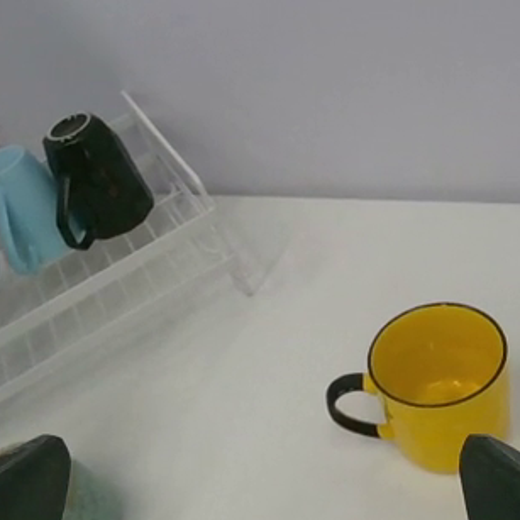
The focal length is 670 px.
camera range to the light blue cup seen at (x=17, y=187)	66.0 cm
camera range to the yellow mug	49.0 cm
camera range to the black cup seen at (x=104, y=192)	67.2 cm
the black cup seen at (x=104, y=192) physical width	8.1 cm
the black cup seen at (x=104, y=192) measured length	12.5 cm
